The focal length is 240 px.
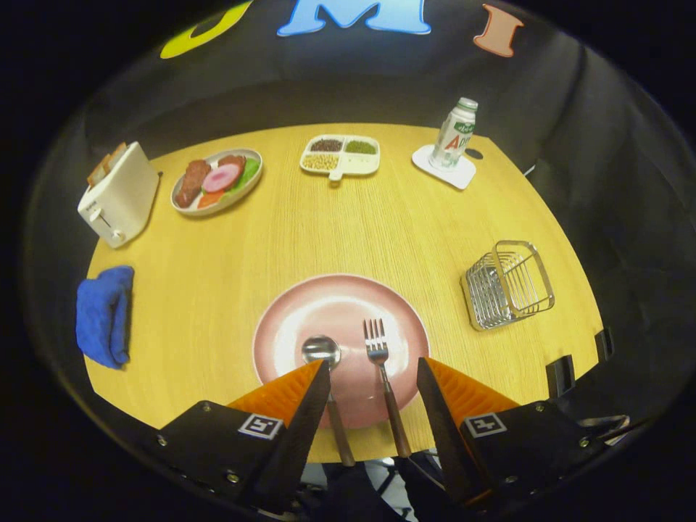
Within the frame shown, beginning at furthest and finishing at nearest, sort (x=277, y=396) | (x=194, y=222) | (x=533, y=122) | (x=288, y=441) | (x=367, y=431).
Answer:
1. (x=533, y=122)
2. (x=194, y=222)
3. (x=367, y=431)
4. (x=277, y=396)
5. (x=288, y=441)

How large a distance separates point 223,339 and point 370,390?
19.2cm

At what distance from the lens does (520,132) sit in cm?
53.3

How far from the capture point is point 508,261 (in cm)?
29.6

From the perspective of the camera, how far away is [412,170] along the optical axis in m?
0.46

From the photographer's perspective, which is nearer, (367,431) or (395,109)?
(367,431)

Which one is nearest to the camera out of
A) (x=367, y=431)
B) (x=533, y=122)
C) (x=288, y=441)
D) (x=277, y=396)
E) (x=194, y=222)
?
(x=288, y=441)

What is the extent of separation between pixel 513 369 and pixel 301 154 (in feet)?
1.97

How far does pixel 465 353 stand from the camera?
10.18 inches

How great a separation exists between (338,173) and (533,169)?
76.4 cm

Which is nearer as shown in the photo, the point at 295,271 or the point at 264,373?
the point at 264,373

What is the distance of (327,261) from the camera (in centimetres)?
32.7

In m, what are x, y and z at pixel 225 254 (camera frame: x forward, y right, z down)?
(0.326, -0.185, -0.013)

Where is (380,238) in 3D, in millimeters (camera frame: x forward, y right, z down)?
(352, 49, -38)

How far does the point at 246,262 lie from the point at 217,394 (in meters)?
0.21

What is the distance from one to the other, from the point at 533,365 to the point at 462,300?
0.18 meters

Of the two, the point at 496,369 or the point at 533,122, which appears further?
the point at 533,122

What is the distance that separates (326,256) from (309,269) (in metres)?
0.03

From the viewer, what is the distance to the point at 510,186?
0.46 metres

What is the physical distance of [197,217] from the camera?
0.37 metres

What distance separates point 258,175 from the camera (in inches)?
15.44

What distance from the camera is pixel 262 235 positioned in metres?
0.35

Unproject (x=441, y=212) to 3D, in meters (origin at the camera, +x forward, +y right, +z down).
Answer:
(0.391, 0.163, -0.102)
